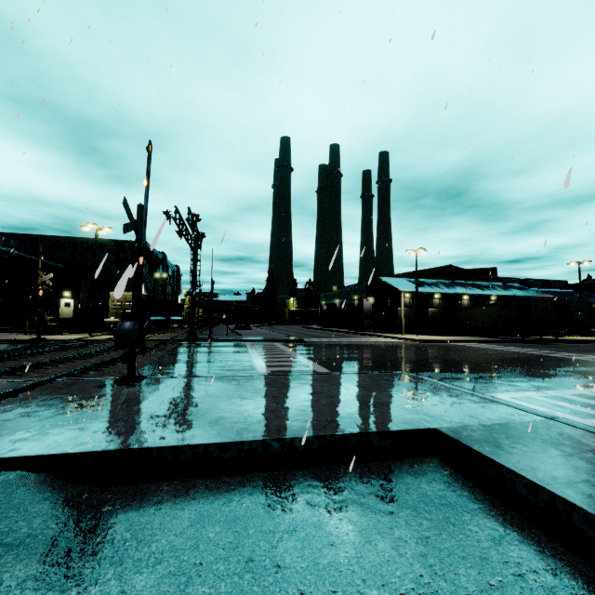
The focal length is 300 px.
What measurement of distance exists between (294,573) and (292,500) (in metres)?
1.08

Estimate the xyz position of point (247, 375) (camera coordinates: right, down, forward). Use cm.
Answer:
(-158, 247, 948)

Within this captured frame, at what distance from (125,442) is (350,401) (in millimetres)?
4414

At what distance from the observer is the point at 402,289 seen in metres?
37.4

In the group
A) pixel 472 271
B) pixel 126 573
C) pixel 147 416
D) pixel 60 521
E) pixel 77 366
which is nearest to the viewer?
pixel 126 573

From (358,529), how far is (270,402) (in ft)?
11.6

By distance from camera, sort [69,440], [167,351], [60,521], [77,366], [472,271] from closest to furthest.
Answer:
[60,521] → [69,440] → [77,366] → [167,351] → [472,271]

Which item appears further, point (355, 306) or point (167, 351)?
point (355, 306)

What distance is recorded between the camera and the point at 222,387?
789cm

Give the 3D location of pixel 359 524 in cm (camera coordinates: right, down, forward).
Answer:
(70, 257, 337)

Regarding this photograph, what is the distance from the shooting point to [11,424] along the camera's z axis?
4992 mm

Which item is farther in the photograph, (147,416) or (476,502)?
(147,416)

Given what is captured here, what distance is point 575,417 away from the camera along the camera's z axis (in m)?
6.65

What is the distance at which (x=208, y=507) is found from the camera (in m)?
3.64

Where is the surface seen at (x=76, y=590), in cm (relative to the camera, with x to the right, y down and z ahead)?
(-178, 236, 240)

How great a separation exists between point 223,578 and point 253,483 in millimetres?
1520

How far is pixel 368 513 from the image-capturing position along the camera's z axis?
11.7ft

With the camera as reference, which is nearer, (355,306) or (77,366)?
(77,366)

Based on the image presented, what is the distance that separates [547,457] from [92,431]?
6716 millimetres

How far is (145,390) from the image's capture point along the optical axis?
290 inches

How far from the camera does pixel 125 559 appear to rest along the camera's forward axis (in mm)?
2785

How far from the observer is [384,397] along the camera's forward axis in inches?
280

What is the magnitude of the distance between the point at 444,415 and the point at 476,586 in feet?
11.5
